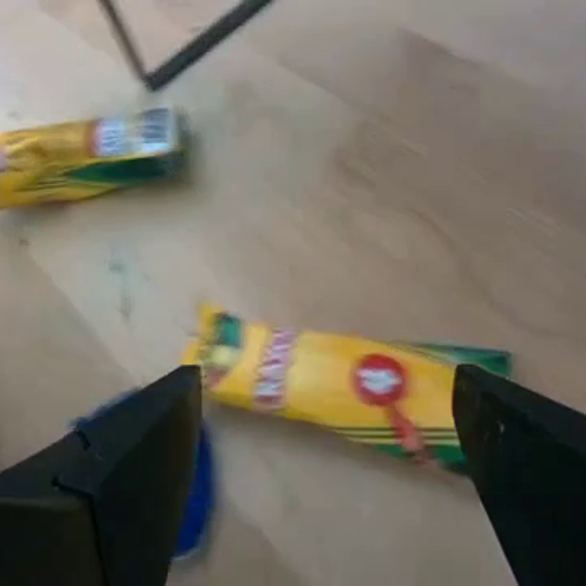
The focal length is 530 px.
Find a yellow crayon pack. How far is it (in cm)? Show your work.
Position in the image: (67, 161)
Opposite edges: (60, 123), (72, 199)
Span in pixels = sqrt((72 - 60)**2 + (199 - 123)**2) = 77 px
True span ~ 3.1 cm
Distance = focal length * true span / span in pixels = 530 * 3.1 / 77 = 21.3 cm
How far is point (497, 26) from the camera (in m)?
0.227
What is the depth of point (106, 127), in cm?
20.9
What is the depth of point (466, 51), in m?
0.224
